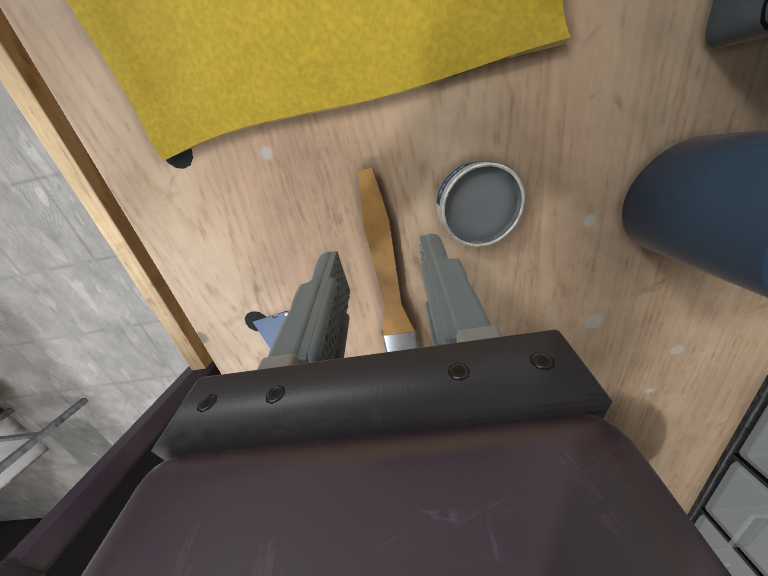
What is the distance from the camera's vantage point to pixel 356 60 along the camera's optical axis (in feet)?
0.44

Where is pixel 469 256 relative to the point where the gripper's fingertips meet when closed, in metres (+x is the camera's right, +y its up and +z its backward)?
(0.059, 0.008, -0.029)

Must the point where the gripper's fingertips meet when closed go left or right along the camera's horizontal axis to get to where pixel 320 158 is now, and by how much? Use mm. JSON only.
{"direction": "left", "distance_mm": 36}

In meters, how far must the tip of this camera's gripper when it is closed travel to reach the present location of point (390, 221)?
0.04

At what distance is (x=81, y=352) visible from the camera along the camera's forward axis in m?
1.38

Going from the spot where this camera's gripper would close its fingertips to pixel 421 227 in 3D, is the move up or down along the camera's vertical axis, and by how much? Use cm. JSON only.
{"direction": "up", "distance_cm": 2.6}

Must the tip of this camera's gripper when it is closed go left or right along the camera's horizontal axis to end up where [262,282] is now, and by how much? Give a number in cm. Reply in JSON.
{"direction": "left", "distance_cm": 8.7}

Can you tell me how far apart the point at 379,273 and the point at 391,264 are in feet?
0.03

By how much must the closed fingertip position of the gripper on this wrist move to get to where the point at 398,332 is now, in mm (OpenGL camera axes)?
(12, -46, -47)

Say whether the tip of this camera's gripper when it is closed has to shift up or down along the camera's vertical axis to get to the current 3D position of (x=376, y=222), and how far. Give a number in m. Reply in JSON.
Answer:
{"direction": "up", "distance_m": 0.027}

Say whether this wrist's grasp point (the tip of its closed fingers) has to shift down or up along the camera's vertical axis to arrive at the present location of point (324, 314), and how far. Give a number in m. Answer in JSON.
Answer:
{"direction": "down", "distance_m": 0.023}

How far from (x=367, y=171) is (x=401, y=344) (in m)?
0.12

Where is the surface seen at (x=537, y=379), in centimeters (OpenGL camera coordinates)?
(3.1, -1.9, -5.5)

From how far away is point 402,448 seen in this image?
49 millimetres

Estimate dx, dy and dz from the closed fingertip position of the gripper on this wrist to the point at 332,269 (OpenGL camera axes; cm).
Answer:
(-2.4, -0.4, 2.1)

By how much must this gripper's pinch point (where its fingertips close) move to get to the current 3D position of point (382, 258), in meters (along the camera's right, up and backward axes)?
(0.000, 0.006, -0.022)

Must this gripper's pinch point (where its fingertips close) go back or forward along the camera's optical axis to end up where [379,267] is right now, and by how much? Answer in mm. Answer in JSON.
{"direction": "forward", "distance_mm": 25}

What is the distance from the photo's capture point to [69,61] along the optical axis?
0.459ft

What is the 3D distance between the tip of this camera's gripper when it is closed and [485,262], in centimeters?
7.6
